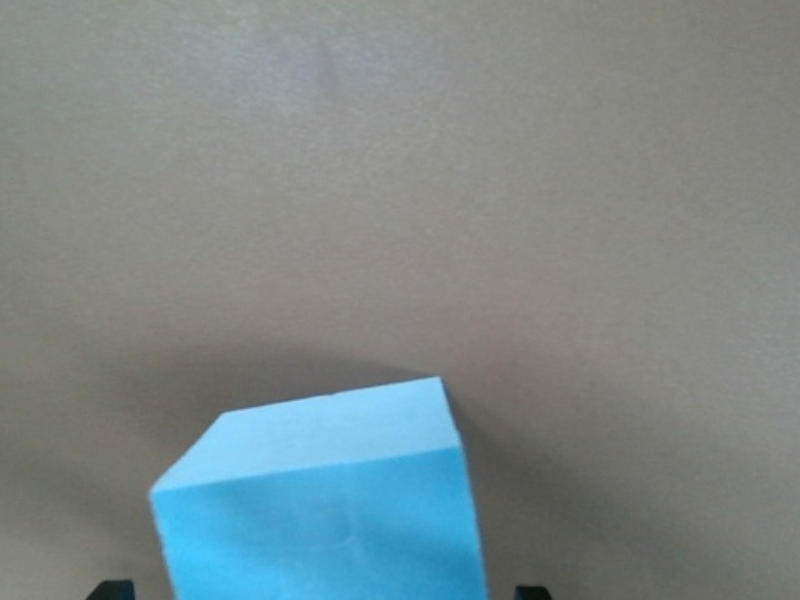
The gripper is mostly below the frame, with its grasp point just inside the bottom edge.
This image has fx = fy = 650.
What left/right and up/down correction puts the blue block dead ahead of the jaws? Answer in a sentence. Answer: Before approaching the blue block, the arm must first move 0.1 cm left and 3.5 cm up.
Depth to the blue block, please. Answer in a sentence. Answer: From the lens, the blue block is about 12.2 cm away.
